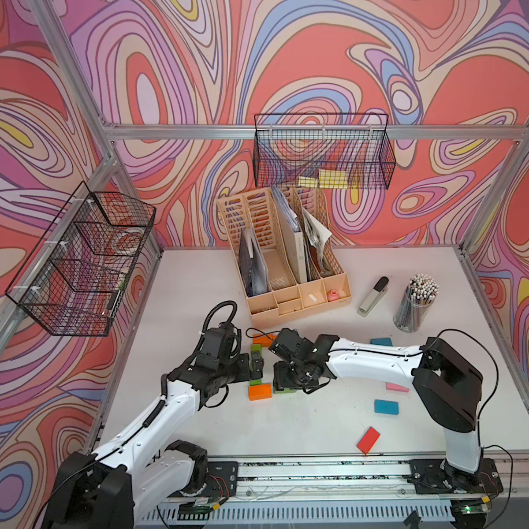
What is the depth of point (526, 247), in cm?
94.0
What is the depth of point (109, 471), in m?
0.424
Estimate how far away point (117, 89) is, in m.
0.839
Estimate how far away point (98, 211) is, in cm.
85.8
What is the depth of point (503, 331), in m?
1.060
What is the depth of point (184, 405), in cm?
54.4
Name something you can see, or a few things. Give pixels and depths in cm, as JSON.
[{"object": "red block", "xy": [370, 437], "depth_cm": 80.5}, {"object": "yellow sticky notes pad", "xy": [335, 179], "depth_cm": 84.1}, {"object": "teal block", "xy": [390, 408], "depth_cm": 85.1}, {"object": "beige plastic file organizer", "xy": [289, 262], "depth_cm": 105.8}]
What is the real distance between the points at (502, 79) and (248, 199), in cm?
75.1
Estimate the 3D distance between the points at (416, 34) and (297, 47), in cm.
28.5
